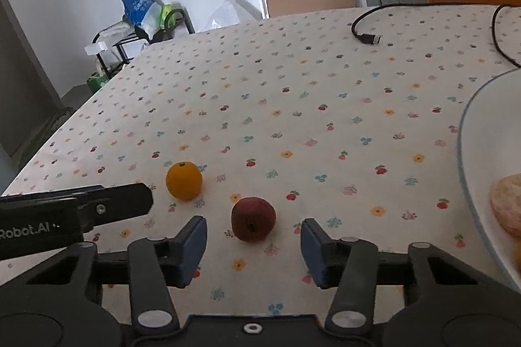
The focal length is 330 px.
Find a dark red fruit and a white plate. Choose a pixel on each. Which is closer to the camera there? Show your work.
Dark red fruit: pixel (253, 219), depth: about 17.2 cm
White plate: pixel (465, 140), depth: about 14.0 cm
Depths: 14.0 < 17.2
Answer: white plate
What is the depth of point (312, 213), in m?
0.18
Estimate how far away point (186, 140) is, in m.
0.27
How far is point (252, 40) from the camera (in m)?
0.40
